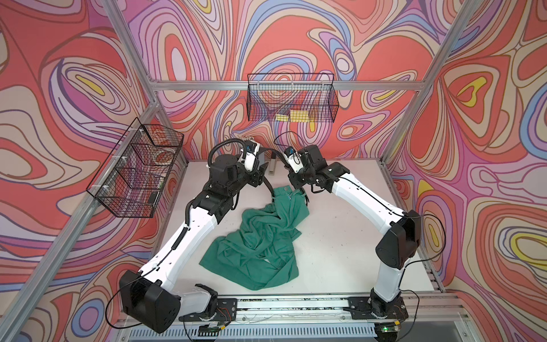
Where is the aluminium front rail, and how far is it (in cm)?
(428, 308), 76.6 cm
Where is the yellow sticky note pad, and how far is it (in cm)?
(295, 118), 85.4 cm
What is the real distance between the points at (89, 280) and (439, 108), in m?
1.382
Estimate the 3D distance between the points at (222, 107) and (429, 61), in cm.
91.8
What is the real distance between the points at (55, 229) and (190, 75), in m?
0.710
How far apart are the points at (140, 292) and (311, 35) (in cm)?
96.8
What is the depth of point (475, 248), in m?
0.699
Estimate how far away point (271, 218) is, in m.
0.888
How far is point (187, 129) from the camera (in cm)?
110.2
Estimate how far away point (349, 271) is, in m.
0.867
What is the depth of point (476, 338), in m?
0.704
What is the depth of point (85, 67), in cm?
61.7
